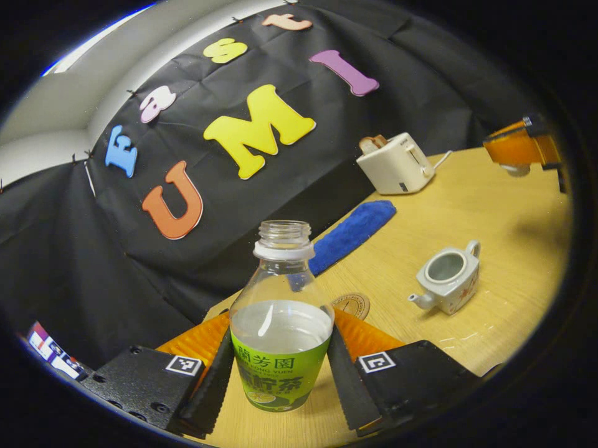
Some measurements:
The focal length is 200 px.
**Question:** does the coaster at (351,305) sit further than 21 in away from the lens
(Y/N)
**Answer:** N

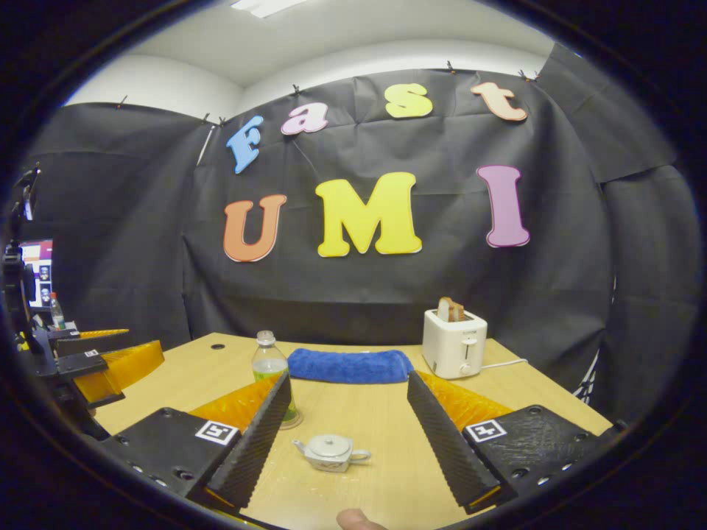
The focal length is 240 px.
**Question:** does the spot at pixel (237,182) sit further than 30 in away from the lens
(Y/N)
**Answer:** Y

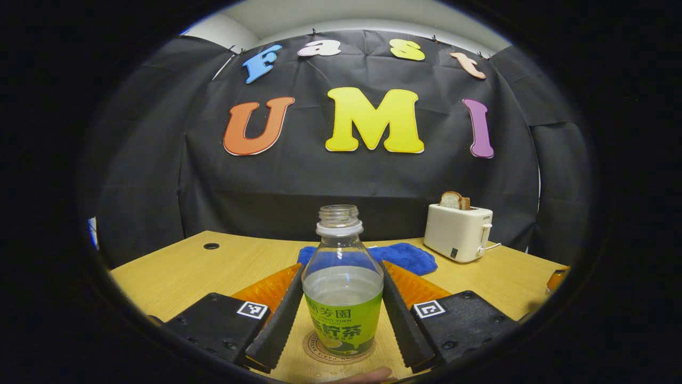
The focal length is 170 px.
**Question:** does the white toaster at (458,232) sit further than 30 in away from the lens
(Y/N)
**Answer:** N

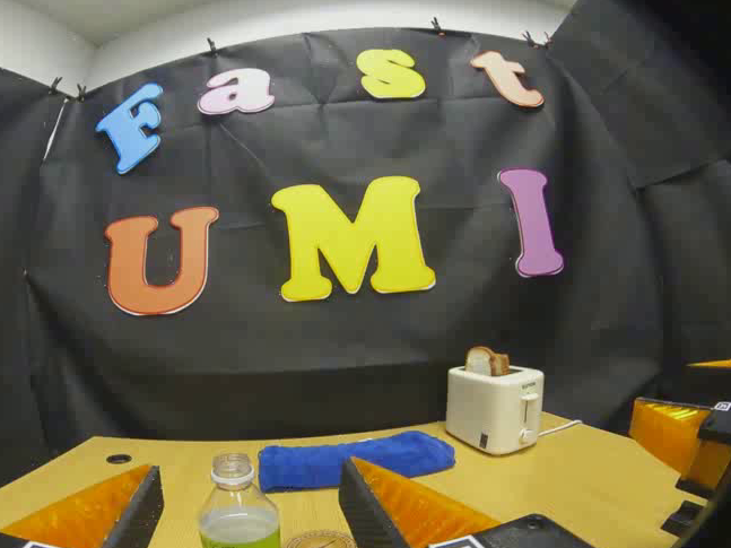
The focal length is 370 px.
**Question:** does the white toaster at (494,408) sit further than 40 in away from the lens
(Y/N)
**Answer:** N

